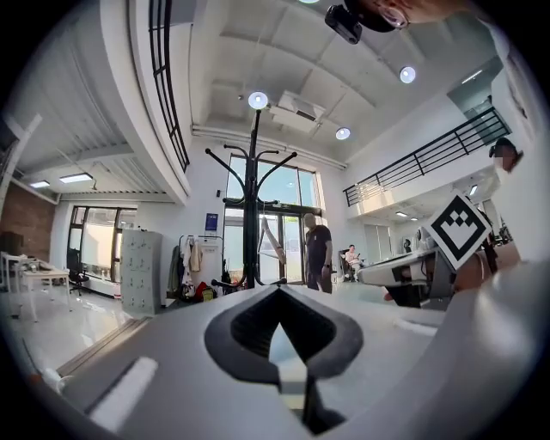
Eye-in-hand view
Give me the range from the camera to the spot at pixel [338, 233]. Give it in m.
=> 4.37 metres.
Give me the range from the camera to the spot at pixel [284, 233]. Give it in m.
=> 4.07 metres.
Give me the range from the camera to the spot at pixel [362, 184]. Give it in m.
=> 4.23 metres.
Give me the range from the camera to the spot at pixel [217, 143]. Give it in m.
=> 3.57 metres.
